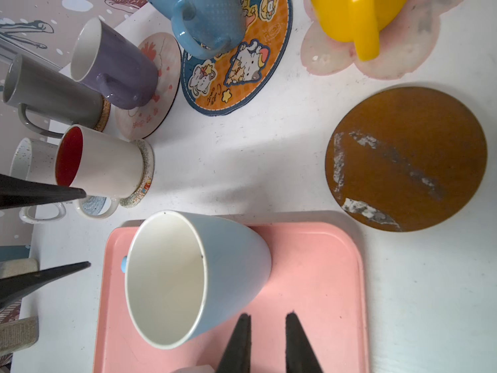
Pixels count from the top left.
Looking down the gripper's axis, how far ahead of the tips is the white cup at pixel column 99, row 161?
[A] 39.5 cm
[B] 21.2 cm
[B] 21.2 cm
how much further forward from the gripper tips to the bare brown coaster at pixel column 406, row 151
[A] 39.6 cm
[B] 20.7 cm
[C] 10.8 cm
[C] 10.8 cm
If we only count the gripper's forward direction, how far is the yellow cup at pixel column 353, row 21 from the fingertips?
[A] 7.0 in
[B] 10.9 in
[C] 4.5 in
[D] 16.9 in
[C] 4.5 in
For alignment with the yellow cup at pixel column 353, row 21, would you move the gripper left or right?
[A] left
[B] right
[B] right
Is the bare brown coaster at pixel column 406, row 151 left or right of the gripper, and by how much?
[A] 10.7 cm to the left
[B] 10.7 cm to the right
[B] 10.7 cm to the right
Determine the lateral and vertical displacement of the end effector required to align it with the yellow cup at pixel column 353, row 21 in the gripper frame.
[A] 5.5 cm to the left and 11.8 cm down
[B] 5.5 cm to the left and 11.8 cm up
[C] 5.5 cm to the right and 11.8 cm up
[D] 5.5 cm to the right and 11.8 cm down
[C] 5.5 cm to the right and 11.8 cm up
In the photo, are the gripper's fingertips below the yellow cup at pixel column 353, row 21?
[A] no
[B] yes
[B] yes
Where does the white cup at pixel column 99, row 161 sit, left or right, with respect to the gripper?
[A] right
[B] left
[B] left
